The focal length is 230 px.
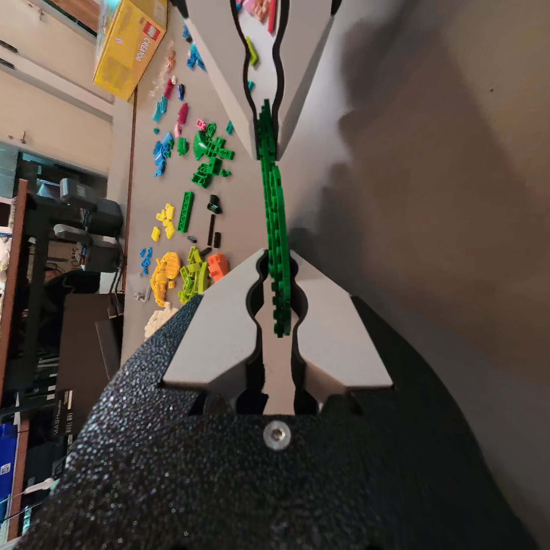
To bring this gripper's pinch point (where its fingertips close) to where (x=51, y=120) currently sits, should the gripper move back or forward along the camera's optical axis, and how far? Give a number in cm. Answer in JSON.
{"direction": "forward", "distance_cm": 296.1}

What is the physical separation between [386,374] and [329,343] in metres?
0.018

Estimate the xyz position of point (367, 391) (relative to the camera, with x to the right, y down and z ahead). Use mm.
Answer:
(25, 31, 62)

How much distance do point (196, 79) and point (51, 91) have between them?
4.659 m

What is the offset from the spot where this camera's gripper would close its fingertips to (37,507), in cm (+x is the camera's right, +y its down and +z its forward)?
(-120.0, 119.2, 101.5)

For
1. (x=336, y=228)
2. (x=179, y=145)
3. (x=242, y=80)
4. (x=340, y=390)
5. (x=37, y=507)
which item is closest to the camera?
(x=340, y=390)

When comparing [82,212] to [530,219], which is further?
[82,212]

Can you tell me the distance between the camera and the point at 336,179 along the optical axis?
0.482 ft

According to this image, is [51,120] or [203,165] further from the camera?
[51,120]

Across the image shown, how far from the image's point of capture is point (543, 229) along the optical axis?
0.087 metres

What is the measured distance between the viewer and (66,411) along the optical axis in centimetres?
41.7

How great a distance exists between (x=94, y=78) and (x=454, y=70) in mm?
611

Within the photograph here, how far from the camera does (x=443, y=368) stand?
0.103 meters

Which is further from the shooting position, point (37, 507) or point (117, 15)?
point (37, 507)

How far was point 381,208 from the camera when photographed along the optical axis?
0.127 meters

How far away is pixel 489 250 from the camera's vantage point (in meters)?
0.096

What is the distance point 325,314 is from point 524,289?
3.05 inches

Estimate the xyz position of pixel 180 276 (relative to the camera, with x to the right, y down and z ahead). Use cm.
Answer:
(-11.2, 0.2, 27.3)

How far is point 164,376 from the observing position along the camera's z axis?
0.213 ft

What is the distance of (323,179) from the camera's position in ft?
0.503

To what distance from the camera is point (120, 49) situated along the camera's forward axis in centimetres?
39.6

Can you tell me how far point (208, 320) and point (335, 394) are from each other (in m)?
0.048

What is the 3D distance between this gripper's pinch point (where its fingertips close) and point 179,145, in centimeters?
22.9

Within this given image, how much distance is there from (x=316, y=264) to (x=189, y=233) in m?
0.177

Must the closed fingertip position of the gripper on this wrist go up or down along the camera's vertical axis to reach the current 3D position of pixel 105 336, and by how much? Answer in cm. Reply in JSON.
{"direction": "down", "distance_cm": 11.5}

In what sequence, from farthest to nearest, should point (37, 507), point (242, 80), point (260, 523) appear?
point (37, 507) > point (242, 80) > point (260, 523)

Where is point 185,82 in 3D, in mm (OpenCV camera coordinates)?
(-122, -261, 312)
